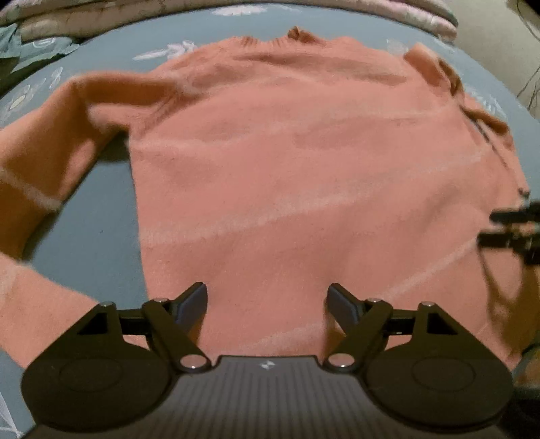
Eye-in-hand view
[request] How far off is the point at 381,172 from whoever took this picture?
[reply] The depth is 20.7 centimeters.
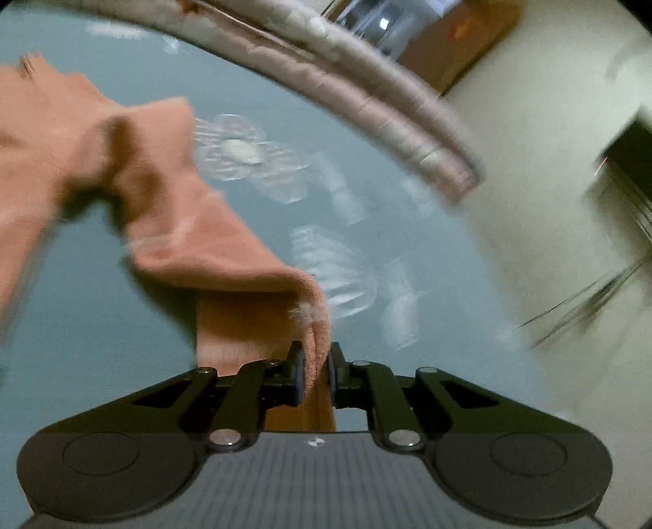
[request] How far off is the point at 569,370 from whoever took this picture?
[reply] The depth is 83.8 centimeters.
